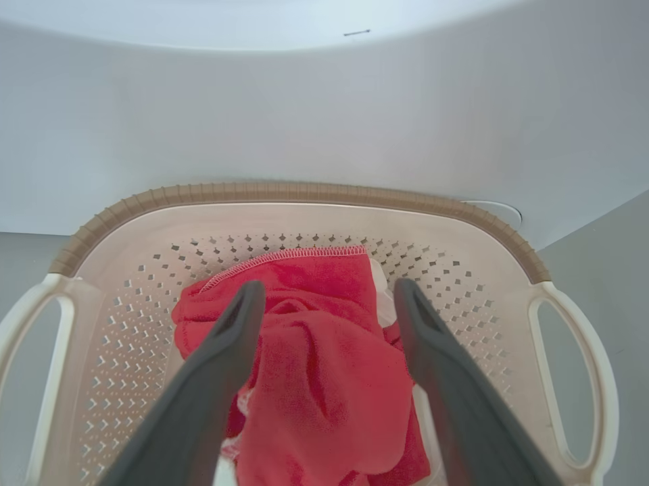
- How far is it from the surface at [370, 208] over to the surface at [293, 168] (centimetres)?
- Roughly 6.0 centimeters.
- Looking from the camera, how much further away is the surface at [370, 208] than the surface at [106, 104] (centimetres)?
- The gap is 7.6 centimeters.
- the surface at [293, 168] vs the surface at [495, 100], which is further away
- It's the surface at [293, 168].
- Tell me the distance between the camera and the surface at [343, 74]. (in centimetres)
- Maybe 13.5 centimeters.
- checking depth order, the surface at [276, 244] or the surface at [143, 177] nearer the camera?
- the surface at [143, 177]
